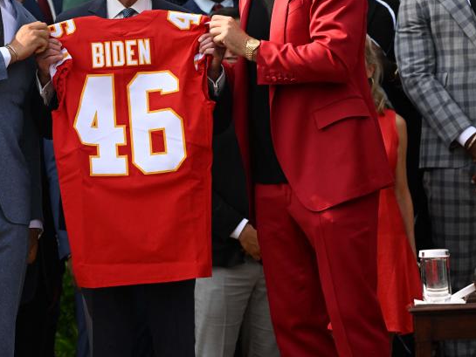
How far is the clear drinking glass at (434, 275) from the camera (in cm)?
562.9
